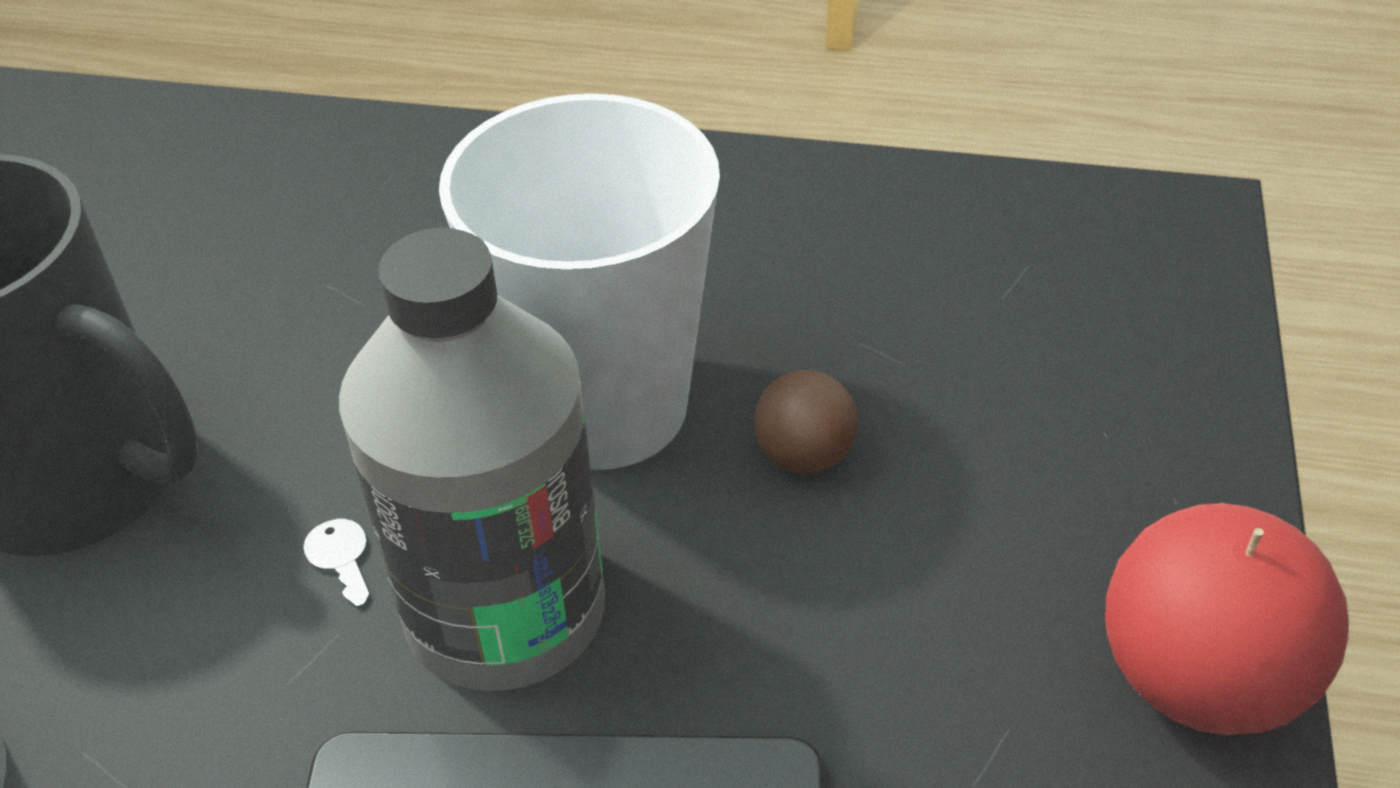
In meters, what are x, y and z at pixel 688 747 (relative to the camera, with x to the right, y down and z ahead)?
(-0.004, 0.109, 0.456)

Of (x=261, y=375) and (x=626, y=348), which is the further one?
(x=261, y=375)

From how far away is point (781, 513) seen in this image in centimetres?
52.9

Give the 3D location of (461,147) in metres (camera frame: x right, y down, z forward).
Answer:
(-0.080, -0.083, 0.499)

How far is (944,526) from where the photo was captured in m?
0.52

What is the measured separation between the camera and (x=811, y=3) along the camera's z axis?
1893 millimetres

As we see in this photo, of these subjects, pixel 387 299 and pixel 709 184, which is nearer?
pixel 387 299

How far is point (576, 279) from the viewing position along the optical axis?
1.509 feet

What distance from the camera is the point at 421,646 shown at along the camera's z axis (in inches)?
18.80

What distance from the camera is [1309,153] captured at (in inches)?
65.22

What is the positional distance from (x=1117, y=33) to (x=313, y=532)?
154.2cm

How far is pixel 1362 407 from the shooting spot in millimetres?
1390

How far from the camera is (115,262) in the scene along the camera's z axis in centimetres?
63.2

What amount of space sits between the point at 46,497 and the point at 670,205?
237 mm

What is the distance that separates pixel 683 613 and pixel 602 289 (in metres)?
0.12

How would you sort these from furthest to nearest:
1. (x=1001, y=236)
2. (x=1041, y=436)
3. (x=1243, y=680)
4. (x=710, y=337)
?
1. (x=1001, y=236)
2. (x=710, y=337)
3. (x=1041, y=436)
4. (x=1243, y=680)

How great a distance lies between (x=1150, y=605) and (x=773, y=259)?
0.24 m
